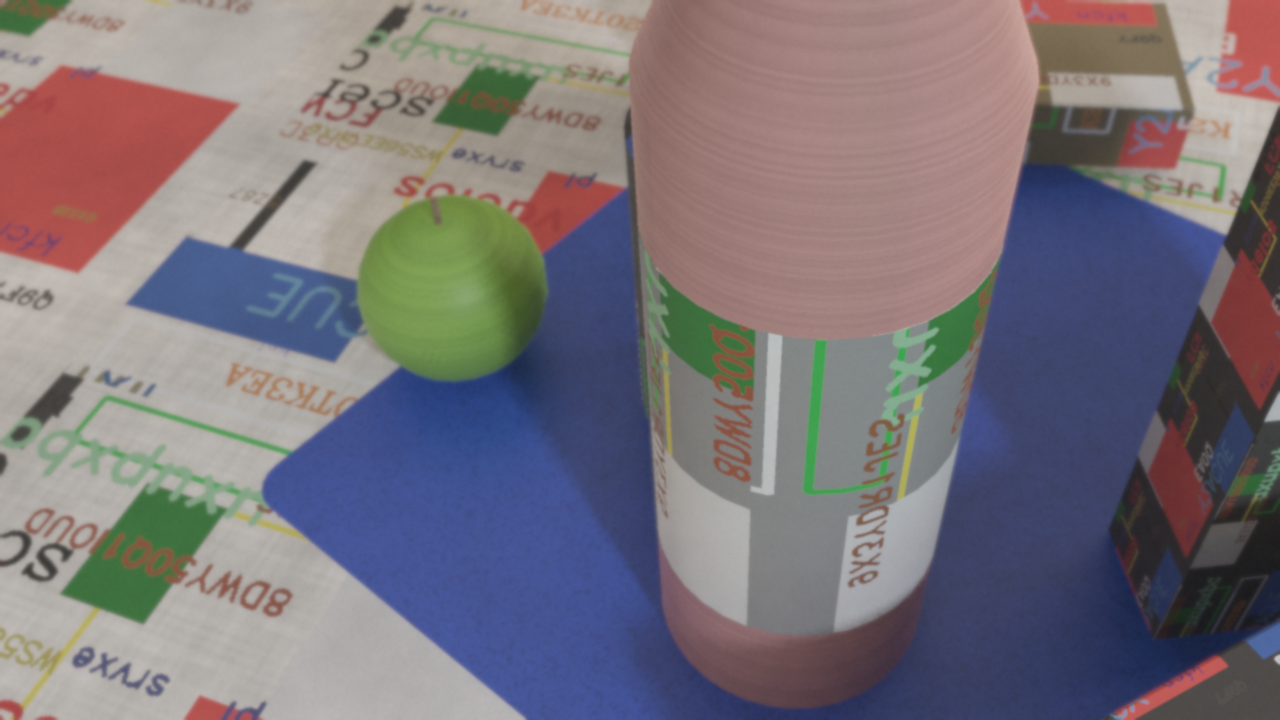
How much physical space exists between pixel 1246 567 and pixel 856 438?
0.461ft

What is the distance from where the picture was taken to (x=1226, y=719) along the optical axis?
9.43 inches

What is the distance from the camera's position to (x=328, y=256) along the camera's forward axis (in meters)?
0.48

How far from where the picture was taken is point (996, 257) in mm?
248

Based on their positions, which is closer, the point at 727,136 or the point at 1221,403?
the point at 727,136

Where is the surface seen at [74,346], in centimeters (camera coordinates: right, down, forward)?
(-20.5, -0.5, 45.7)

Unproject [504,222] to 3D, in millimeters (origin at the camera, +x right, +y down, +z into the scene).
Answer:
(-44, -45, 411)

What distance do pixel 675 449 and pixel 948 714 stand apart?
0.399 ft

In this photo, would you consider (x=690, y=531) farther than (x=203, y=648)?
No

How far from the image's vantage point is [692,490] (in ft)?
0.97

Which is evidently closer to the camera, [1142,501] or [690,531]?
[690,531]

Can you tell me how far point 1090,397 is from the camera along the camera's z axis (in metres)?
0.42

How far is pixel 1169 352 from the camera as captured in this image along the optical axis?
43.0 centimetres

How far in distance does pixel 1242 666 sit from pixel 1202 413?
85 mm

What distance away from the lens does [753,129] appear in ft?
0.69

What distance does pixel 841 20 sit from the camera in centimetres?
19.9

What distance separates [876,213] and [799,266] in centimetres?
1.8
